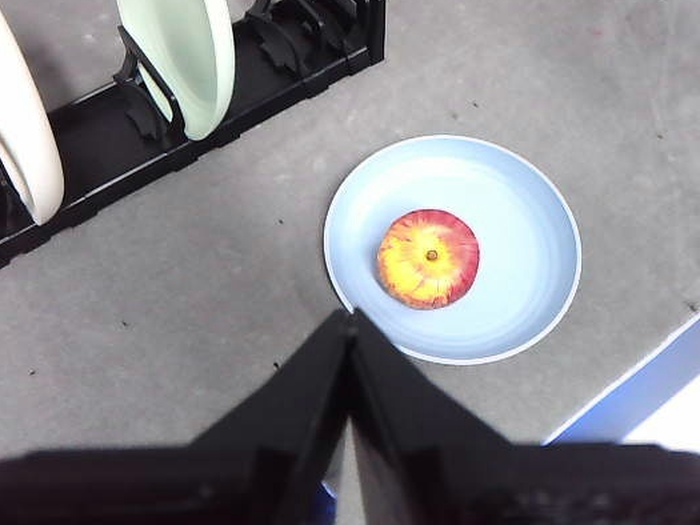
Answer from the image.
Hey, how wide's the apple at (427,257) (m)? Around 0.076m
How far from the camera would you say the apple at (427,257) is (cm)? Around 45.2cm
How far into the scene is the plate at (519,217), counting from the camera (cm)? Around 49.9cm
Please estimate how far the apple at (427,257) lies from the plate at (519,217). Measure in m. Around 0.099m
